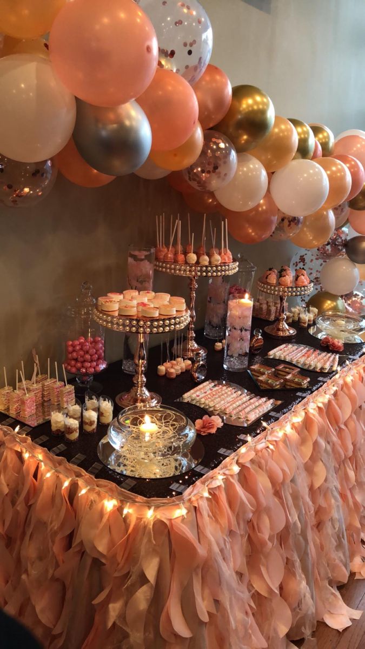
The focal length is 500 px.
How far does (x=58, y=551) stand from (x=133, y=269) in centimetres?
100

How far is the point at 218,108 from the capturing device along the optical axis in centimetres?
170

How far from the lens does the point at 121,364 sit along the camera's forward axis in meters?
2.03

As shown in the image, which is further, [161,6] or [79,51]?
[161,6]

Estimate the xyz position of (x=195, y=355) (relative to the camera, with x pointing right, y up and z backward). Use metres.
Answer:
(0.06, -0.13, -2.12)

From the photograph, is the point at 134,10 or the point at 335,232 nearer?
the point at 134,10

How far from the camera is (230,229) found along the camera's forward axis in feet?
7.20

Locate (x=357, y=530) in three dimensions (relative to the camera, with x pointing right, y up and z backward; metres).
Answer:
(0.73, -0.85, -2.07)

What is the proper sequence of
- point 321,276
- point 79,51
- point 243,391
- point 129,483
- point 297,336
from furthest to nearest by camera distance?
point 321,276 > point 297,336 > point 243,391 > point 129,483 > point 79,51

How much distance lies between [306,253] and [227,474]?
7.90ft

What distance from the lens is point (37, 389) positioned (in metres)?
1.55

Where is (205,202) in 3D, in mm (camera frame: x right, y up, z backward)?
(95, 514, -2096)

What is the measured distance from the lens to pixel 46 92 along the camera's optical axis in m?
1.08

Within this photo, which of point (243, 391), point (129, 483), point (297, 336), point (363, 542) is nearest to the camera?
point (129, 483)

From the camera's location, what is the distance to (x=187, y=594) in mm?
1164

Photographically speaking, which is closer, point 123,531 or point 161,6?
point 123,531

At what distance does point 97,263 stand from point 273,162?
2.68 ft

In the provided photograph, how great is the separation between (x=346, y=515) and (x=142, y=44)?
6.07 feet

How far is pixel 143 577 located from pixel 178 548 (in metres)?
0.12

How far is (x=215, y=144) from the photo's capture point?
1.71 m

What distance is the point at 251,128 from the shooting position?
1789 mm

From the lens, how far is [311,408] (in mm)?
1829

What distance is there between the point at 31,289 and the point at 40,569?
2.84ft
